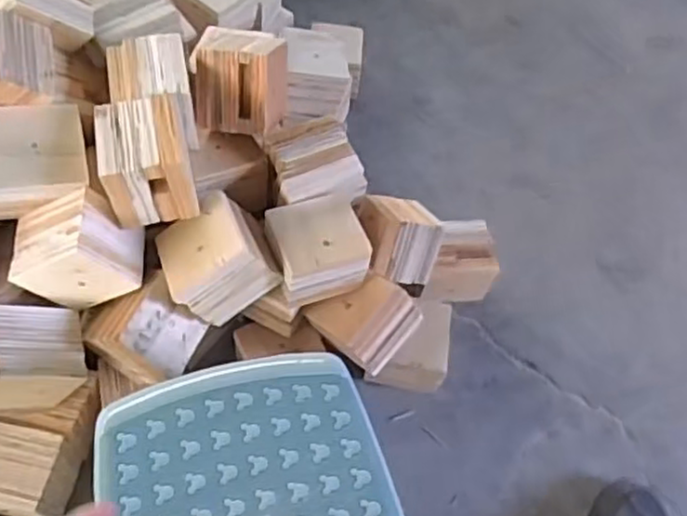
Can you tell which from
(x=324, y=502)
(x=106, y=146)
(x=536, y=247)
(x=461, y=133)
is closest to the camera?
(x=324, y=502)

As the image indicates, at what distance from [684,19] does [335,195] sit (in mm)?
948

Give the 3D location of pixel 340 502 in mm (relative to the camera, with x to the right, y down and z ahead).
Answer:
(-2, 183, 532)

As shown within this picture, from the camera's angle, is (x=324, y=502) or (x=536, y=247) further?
(x=536, y=247)

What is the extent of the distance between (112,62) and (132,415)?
15.40 inches

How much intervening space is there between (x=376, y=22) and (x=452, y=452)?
792mm

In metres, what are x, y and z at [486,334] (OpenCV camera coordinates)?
(0.190, 0.101, 0.939)

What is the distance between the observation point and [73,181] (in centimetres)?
69.1

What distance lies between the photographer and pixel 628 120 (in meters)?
1.181

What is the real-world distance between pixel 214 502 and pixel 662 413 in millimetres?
647

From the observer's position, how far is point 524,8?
1.351 m

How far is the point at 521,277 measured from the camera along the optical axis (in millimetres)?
1019

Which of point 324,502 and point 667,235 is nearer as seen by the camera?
point 324,502

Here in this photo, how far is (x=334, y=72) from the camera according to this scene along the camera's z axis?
968 mm

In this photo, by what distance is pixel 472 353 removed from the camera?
3.021 feet

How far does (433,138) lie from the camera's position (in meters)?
1.133

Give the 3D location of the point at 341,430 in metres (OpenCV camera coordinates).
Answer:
(-0.002, 0.136, 0.561)

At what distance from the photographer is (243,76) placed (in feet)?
2.453

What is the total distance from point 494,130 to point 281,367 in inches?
28.15

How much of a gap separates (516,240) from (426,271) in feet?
0.711

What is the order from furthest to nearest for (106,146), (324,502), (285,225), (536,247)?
(536,247), (285,225), (106,146), (324,502)

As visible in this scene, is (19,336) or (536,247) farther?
(536,247)

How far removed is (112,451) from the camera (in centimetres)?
53.6
